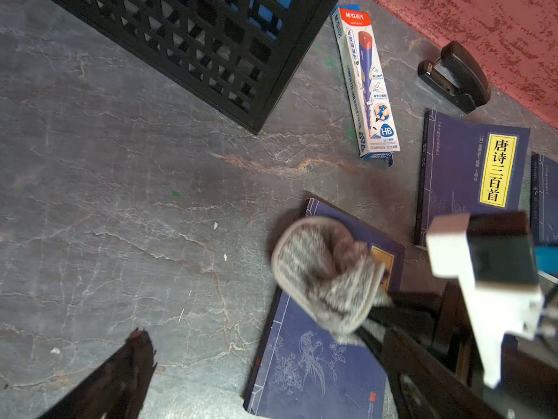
real distance the spot at 280,33 to the spot at 247,116 - 92 millimetres
shallower of the spot at 327,181 and the spot at 424,127 - The spot at 327,181
the spot at 184,64 range from camera - 205 millimetres
less depth (the spot at 247,116 vs the spot at 280,33) - The spot at 280,33
sensor-to-spot at 379,94 distance - 299 millimetres
camera depth of the spot at 149,21 - 185 millimetres
Euclidean distance the spot at 327,181 to the spot at 424,127 - 182 millimetres
distance the spot at 379,94 to the spot at 149,21 - 257 millimetres
